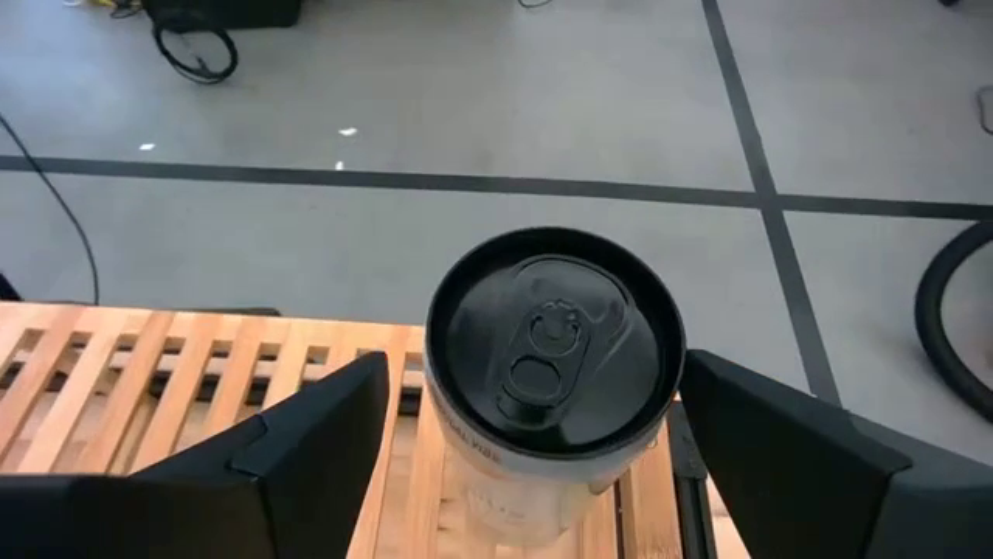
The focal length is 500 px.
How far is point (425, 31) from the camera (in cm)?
224.9
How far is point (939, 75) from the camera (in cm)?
217.3
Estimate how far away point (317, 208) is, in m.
1.691
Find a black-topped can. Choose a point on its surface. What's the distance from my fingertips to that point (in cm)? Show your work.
Where the fingertips would meet: at (541, 369), depth: about 10.9 cm
Black-topped can: at (556, 340), depth: about 10.5 cm
Forward = object depth - fingertip depth = 10.5 - 10.9 = -0.4 cm
Right of the fingertips: about 0.3 cm
Down from the fingertips: about -0.7 cm
Straight-line distance = sqrt(forward^2 + right^2 + down^2) = sqrt((-0.4)^2 + 0.3^2 + (-0.7)^2) = 0.9 cm
